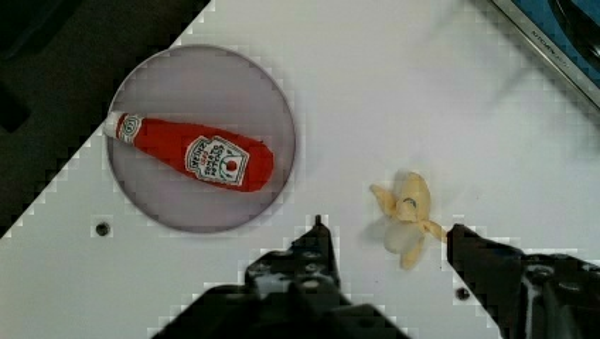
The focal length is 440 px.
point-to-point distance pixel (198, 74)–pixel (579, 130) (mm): 520
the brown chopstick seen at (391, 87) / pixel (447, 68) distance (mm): Not in the image.
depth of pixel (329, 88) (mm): 591
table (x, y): (396, 85)
